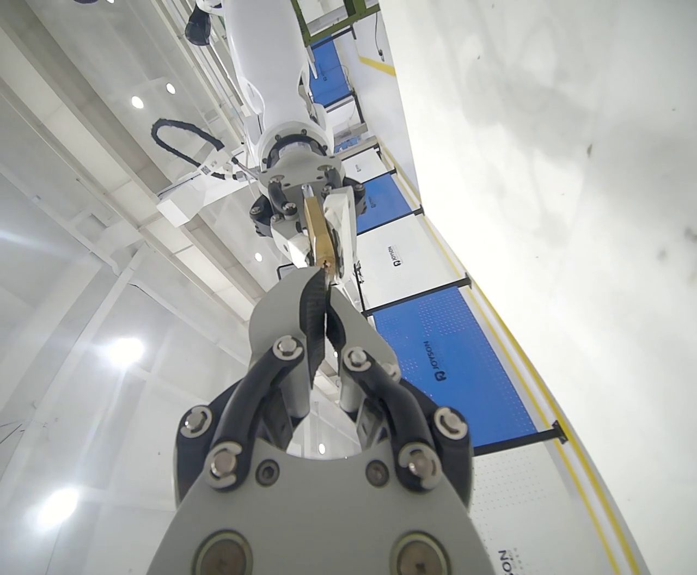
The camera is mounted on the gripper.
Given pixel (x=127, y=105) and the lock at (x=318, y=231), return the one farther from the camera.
pixel (x=127, y=105)

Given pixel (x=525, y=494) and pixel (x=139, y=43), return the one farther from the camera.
pixel (x=139, y=43)

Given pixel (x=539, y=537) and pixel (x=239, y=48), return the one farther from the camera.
pixel (x=539, y=537)

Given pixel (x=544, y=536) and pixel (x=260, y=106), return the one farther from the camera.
pixel (x=544, y=536)

